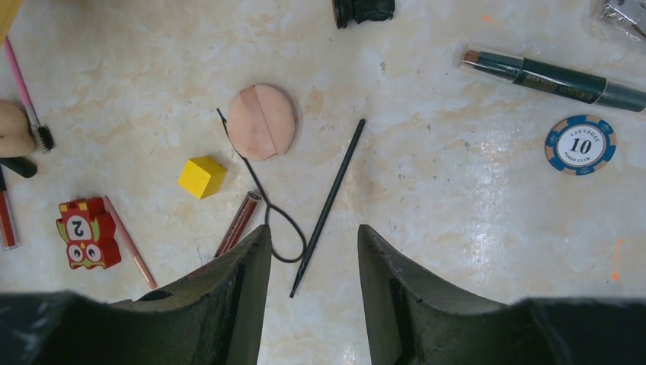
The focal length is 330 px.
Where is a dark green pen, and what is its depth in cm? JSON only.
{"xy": [556, 80], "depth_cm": 20.3}
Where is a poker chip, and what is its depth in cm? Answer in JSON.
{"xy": [580, 144], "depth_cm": 21.7}
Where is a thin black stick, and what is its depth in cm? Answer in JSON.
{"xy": [329, 204], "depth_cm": 26.8}
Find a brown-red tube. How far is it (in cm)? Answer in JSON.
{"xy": [238, 223], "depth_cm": 28.6}
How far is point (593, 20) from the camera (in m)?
0.205
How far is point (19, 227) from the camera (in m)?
0.366
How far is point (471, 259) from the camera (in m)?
0.251
